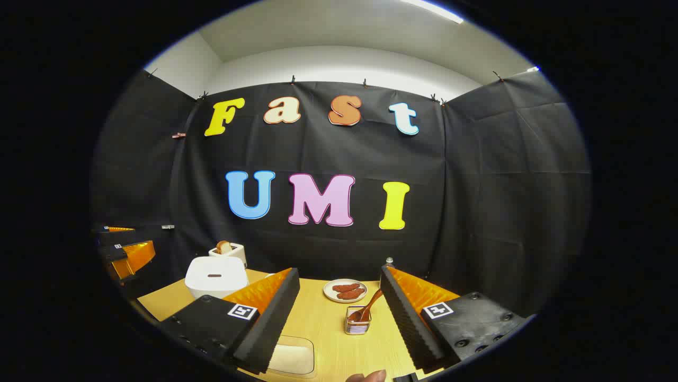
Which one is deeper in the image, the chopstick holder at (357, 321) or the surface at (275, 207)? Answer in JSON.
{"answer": "surface at (275, 207)"}
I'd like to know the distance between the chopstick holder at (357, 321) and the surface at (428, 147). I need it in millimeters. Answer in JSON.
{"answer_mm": 1157}
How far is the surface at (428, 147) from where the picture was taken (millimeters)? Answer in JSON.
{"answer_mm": 1004}
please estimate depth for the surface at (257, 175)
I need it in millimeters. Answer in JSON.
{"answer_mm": 891}
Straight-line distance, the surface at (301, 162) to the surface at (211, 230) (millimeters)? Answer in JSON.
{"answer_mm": 743}
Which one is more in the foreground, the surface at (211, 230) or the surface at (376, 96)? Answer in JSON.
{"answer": "surface at (211, 230)"}
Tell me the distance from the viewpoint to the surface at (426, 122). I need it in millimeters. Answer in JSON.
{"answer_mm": 1021}
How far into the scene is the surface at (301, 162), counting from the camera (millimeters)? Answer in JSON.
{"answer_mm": 920}
